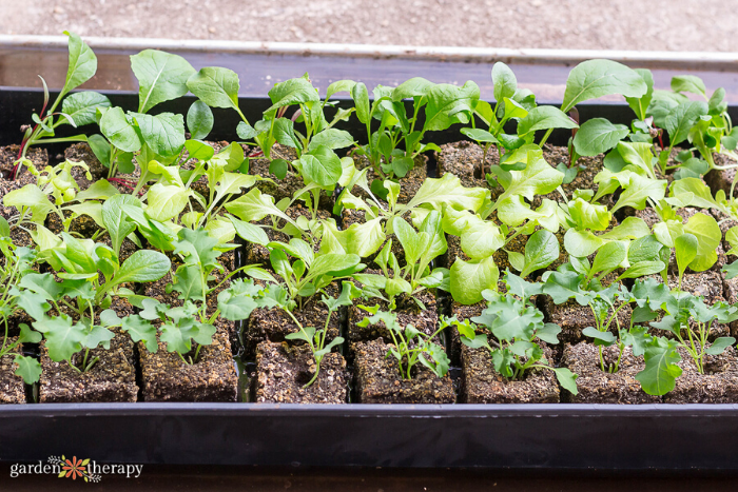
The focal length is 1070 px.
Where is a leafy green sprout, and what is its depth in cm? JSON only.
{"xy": [513, 332], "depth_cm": 53.0}
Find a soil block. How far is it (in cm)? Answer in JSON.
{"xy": [390, 380], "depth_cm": 54.6}
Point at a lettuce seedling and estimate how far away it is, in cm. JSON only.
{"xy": [70, 104], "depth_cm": 61.9}
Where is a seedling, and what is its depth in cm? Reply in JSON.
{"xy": [409, 343], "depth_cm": 56.3}
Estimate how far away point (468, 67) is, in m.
0.752
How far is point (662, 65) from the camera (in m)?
0.765
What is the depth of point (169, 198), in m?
0.565
